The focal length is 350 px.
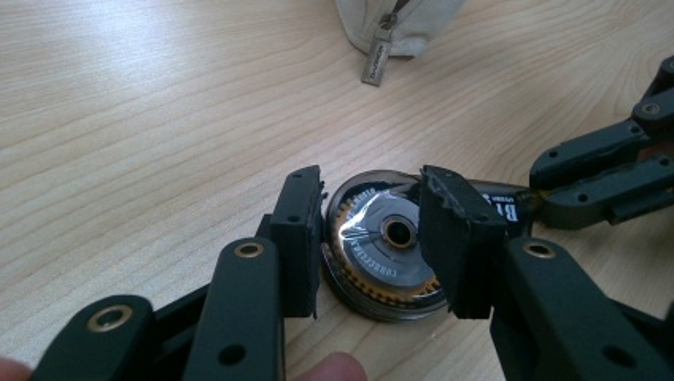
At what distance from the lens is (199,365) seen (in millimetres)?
45

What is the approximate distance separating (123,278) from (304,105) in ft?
0.31

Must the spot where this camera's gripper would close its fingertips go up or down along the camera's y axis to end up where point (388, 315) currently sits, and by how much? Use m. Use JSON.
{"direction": "down", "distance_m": 0.033}

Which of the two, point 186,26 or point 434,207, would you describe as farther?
point 186,26

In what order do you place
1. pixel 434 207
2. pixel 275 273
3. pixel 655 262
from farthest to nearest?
pixel 655 262, pixel 434 207, pixel 275 273

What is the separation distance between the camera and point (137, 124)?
0.412 ft

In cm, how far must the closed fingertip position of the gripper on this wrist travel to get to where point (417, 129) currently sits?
6.2

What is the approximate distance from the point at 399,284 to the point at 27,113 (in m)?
0.14

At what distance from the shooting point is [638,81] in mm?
237

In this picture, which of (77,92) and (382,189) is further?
(77,92)

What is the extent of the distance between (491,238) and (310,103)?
0.10 meters

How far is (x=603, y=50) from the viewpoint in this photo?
0.25m

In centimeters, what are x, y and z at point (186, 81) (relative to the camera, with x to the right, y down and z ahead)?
(-6.2, -4.5, 14.2)

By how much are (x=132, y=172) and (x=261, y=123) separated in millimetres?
50

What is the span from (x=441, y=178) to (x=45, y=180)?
4.68 inches

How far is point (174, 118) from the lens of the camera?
0.429 feet

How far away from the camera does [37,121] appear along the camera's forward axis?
11.7 centimetres

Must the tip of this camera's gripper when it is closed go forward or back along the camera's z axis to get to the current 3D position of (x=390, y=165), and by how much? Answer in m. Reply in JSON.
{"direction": "forward", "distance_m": 0.031}

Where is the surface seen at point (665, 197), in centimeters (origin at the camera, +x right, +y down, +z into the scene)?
(11.2, 0.2, 11.7)

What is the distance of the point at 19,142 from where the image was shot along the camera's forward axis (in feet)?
0.37

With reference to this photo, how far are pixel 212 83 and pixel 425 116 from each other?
0.319ft

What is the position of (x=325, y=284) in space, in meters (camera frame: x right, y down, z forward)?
(-0.003, 0.027, 0.099)

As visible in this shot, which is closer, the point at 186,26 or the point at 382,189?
the point at 382,189

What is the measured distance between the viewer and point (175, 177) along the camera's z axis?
0.387 ft

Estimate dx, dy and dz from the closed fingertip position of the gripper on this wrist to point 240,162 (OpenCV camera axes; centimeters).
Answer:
(-4.5, -1.2, 1.5)

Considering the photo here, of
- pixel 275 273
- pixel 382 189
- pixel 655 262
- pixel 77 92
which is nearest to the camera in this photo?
pixel 275 273

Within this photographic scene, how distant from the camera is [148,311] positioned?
0.06 meters
